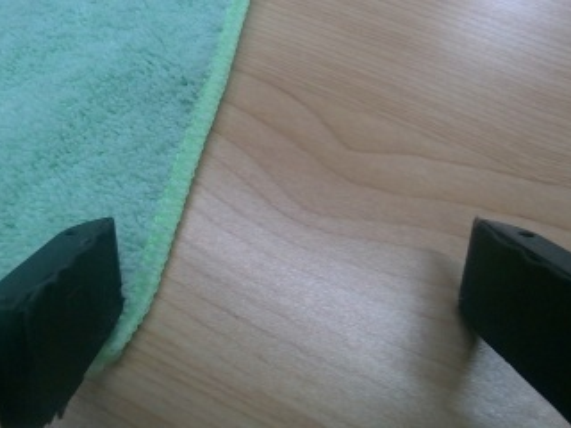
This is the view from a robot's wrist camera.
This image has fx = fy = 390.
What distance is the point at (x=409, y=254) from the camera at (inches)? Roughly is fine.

4 inches

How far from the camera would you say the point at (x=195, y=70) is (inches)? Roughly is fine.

5 inches

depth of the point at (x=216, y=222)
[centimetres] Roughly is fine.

11 centimetres

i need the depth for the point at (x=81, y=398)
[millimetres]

88 millimetres

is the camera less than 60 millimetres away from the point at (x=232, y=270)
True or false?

false

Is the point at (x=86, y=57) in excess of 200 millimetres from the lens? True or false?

false

